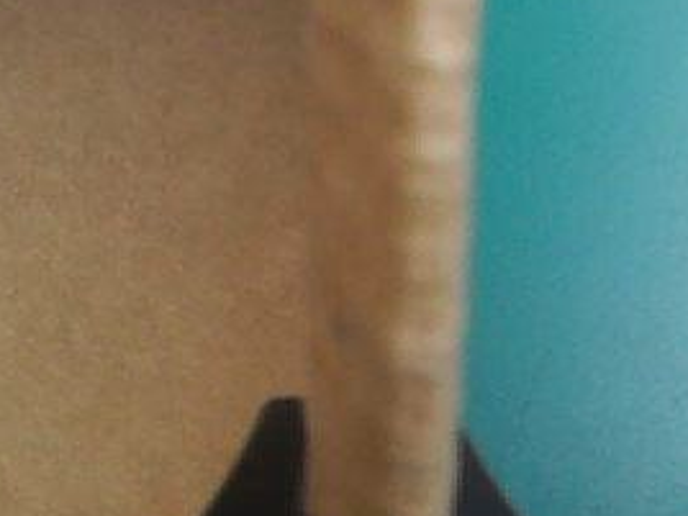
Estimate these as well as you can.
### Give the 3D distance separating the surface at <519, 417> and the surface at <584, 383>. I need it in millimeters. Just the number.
25

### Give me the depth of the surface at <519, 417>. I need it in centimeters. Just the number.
44.1

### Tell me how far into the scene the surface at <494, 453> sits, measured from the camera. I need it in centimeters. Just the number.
44.0

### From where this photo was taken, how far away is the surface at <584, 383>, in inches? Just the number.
17.2

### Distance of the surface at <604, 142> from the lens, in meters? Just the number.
0.468

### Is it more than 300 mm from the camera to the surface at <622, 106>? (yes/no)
yes

